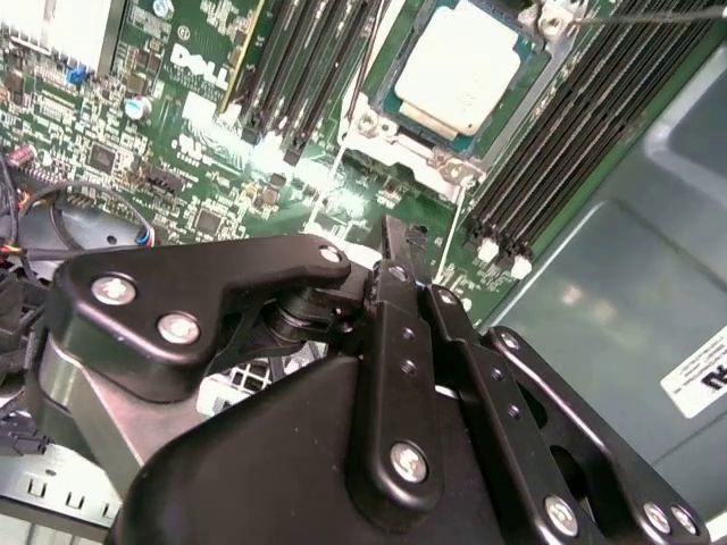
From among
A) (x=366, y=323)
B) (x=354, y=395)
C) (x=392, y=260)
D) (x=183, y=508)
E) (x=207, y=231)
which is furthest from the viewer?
(x=207, y=231)

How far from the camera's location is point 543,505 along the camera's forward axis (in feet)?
0.217

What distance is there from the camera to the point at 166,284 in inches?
3.02

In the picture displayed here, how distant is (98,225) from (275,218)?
0.349ft

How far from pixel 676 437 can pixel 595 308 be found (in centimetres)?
6.5

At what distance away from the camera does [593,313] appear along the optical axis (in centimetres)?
18.9

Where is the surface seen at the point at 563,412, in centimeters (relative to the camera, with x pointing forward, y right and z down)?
(10.4, 4.7, 3.3)

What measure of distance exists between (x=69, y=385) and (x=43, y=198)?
20.3 centimetres

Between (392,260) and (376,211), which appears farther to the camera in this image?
(376,211)

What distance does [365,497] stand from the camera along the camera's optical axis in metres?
0.060

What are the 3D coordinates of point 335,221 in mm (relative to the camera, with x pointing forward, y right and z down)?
(234, -14, -25)

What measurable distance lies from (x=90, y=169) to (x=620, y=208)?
0.255 metres

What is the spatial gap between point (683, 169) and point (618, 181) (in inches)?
1.22

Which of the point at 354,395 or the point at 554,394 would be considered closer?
the point at 354,395

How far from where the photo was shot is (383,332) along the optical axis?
92 mm

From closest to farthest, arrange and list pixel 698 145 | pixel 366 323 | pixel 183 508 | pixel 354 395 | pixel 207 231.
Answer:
pixel 183 508 → pixel 354 395 → pixel 366 323 → pixel 698 145 → pixel 207 231

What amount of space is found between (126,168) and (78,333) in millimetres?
185

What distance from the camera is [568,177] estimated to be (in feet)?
0.709

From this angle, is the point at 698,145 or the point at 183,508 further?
the point at 698,145

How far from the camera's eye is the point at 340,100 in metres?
0.202

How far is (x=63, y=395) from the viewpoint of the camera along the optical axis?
0.231ft

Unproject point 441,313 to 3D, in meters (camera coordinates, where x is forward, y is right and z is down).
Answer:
(0.119, 0.021, 0.012)

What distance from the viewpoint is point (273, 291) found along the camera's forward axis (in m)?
0.098
